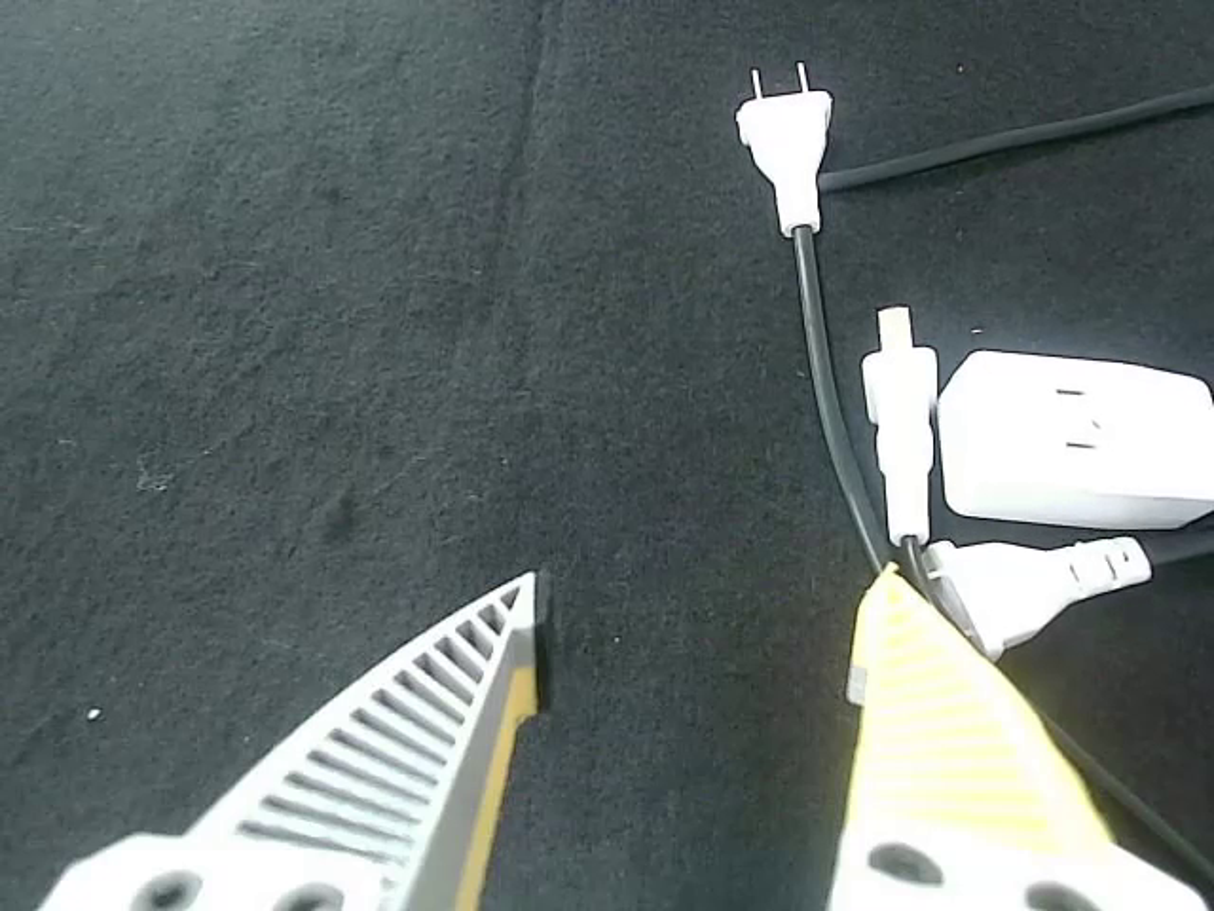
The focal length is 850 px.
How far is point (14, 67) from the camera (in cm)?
30.9
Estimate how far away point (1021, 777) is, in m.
0.082
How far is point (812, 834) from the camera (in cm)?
15.7
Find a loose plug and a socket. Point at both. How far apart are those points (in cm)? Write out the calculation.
Loose plug: pixel (788, 133), depth ≈ 23.3 cm
Socket: pixel (1072, 445), depth ≈ 16.6 cm
Difference in the image plane ≈ 9.5 cm
Depth difference = 23.3 - 16.6 = 6.7 cm
Straight-line distance = sqrt(difference in the image plane^2 + depth difference^2) = sqrt(9.5^2 + 6.7^2) = 11.6 cm
